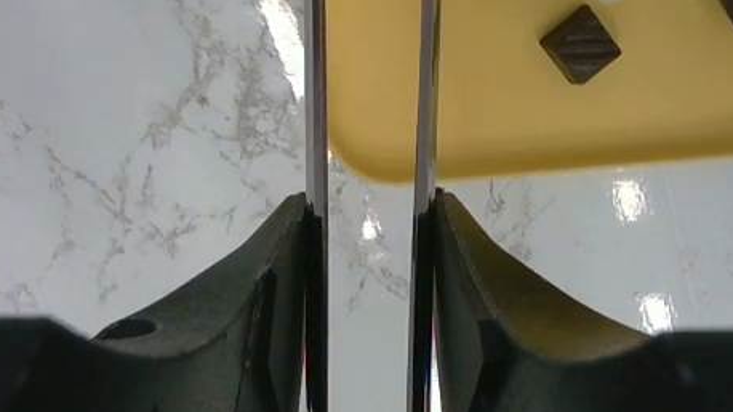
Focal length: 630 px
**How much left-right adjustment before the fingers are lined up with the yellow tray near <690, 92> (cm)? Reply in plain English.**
The side-to-side move that centers the gripper on the yellow tray near <690, 92> is 14.8 cm right.

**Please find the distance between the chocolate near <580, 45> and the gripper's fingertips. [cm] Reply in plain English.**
Measured from the fingertips, the chocolate near <580, 45> is 16.4 cm away.

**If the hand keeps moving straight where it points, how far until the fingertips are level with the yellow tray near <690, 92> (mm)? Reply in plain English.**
The yellow tray near <690, 92> lies ahead of the gripper tips, along the gripper axis, by 118 mm.

